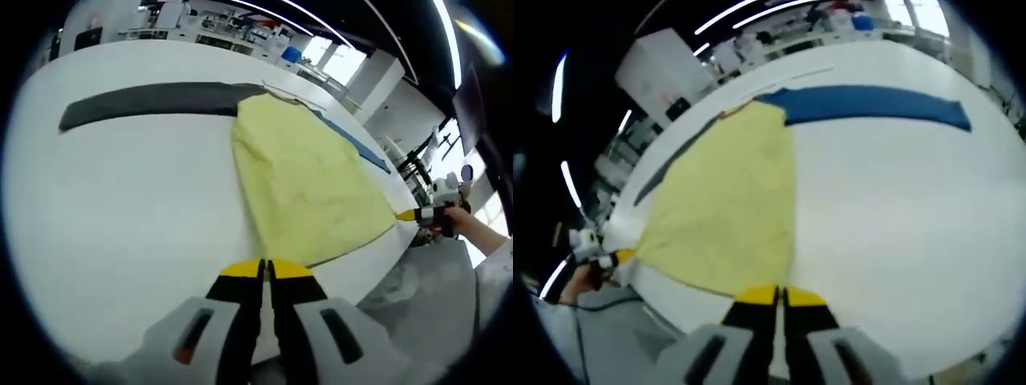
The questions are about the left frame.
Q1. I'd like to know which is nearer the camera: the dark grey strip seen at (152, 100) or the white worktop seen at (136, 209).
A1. The white worktop

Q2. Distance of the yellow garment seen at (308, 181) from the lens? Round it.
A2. 23 cm

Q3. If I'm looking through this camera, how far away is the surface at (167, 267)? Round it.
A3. 10 cm

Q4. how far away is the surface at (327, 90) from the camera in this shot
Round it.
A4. 242 cm

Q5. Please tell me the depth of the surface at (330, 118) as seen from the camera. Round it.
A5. 55 cm

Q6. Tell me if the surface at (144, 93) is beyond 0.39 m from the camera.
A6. No

